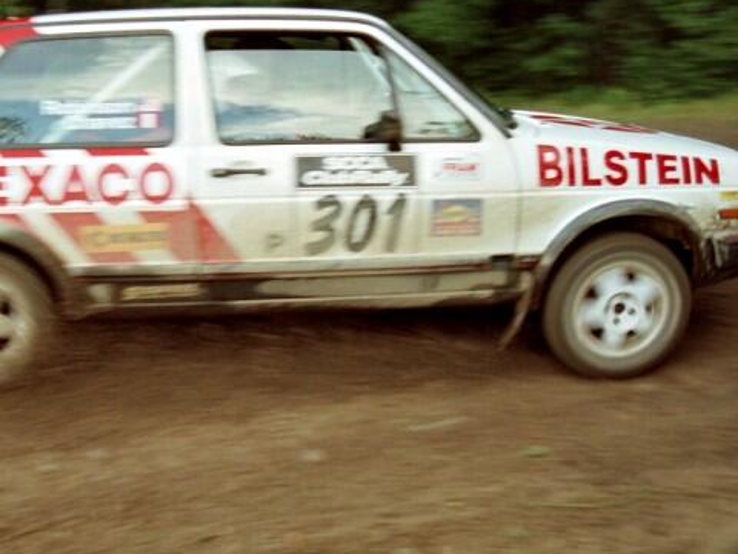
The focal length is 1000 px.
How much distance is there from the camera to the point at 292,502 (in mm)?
3769

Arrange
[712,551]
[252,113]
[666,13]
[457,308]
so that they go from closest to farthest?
[712,551] < [252,113] < [457,308] < [666,13]

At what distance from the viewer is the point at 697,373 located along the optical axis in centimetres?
499

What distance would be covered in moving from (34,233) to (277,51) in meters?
1.38

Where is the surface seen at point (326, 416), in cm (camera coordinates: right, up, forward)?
(-19, -62, 449)

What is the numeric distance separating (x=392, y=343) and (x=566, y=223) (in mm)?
1105

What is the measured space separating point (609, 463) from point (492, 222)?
124 cm

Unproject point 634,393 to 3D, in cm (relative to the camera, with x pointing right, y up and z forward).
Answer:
(121, -53, 479)

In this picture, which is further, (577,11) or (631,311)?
(577,11)

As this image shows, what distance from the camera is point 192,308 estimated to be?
15.2 ft

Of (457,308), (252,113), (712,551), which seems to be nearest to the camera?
(712,551)

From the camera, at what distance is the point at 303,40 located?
4.64 meters

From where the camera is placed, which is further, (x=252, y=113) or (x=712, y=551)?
(x=252, y=113)

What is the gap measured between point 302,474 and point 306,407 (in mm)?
628

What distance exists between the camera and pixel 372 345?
5.25m

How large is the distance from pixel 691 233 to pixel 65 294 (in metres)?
2.95

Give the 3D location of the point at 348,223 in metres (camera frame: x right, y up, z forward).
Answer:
(-0.10, 0.24, 4.62)

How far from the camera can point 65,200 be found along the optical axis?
4.35 metres

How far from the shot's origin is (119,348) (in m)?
5.16

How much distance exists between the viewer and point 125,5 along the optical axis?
11.9 metres

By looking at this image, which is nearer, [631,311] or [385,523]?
[385,523]

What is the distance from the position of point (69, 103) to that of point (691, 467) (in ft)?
9.88

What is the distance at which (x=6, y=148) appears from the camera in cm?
432
